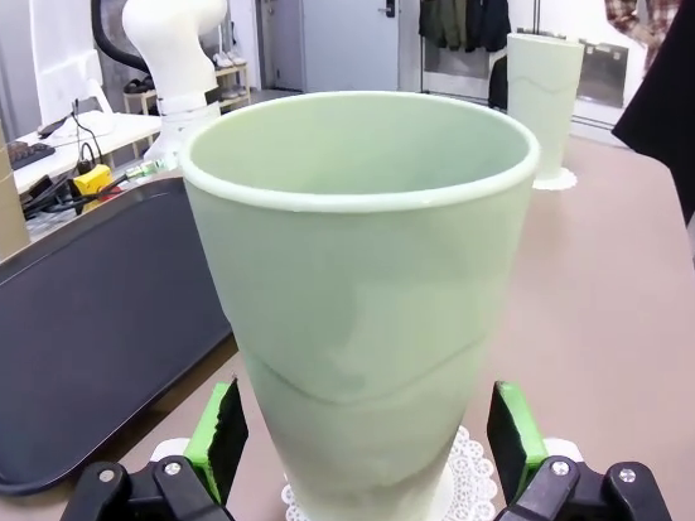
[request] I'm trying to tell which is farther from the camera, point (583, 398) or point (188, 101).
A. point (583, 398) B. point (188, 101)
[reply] B
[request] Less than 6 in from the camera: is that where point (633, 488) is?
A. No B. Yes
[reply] B
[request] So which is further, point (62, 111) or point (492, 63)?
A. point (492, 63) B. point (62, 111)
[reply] A
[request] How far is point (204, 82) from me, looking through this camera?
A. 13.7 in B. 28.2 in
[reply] B
